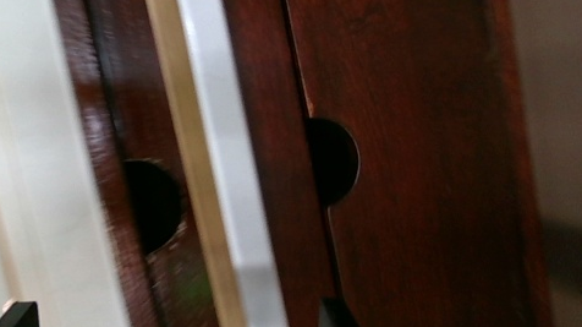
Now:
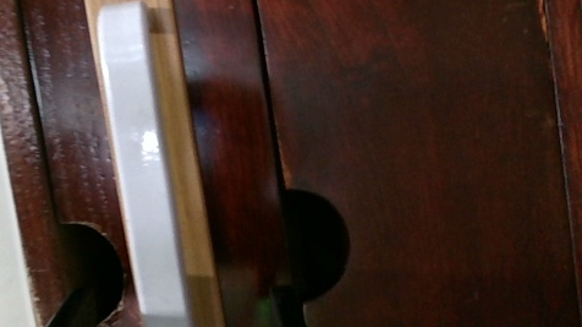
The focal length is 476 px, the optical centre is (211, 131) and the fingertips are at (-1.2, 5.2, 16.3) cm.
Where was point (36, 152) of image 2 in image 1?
[103, 100]
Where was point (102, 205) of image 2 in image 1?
[162, 142]
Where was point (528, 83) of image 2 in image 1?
[474, 28]
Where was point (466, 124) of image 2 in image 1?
[434, 60]
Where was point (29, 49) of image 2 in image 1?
[92, 10]
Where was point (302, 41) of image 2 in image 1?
out of view
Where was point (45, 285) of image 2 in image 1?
[119, 215]
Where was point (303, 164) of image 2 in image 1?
[321, 97]
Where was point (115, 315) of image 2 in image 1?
[176, 236]
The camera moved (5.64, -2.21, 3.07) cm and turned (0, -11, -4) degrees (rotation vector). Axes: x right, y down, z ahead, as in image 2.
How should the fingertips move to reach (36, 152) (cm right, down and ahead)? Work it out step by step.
Match in image 1: (103, 100)
Lens distortion: small
Without the rotation = (103, 100) rotated by (0, 11, 4) degrees = (198, 97)
Parallax in x = 198 − 36 = 162 px
Pixels from centre = 198 − 211 = -13 px
Depth = (focal length × move right − pixels from centre × move ahead) ÷ parallax = (476 × 5.64 − (-13) × 3.07) ÷ 162 = (2684.64 − (-39.91)) ÷ 162 = 2724.55 ÷ 162 = 16.8 cm
Right of the camera = (x − centre x) × depth ÷ focal length = (36 − 211) × 16.8 ÷ 476 = -6.2 cm
Down from the camera = (y − centre y) × depth ÷ focal length = (152 − 131) × 16.8 ÷ 476 = 0.7 cm
From the fingertips = (right, down, depth) − fingertips = (-6.2, 0.7, 16.8) − (-1.2, 5.2, 16.3) = (-5.0, -4.5, 0.5) cm
Between the fingers? no
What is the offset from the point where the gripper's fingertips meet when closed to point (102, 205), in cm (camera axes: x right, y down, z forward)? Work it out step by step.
Match in image 1: (162, 142)
Lens distortion: small
Without the rotation = (162, 142) rotated by (0, 11, 4) degrees = (253, 142)
Parallax in x = 253 − 102 = 151 px
Pixels from centre = 253 − 211 = 42 px
Depth = (focal length × move right − pixels from centre × move ahead) ÷ parallax = (476 × 5.64 − 42 × 3.07) ÷ 151 = (2684.64 − 128.94) ÷ 151 = 2555.7 ÷ 151 = 16.9 cm
Right of the camera = (x − centre x) × depth ÷ focal length = (102 − 211) × 16.9 ÷ 476 = -3.9 cm
Down from the camera = (y − centre y) × depth ÷ focal length = (205 − 131) × 16.9 ÷ 476 = 2.6 cm
From the fingertips = (right, down, depth) − fingertips = (-3.9, 2.6, 16.9) − (-1.2, 5.2, 16.3) = (-2.7, -2.6, 0.6) cm
Between the fingers? no
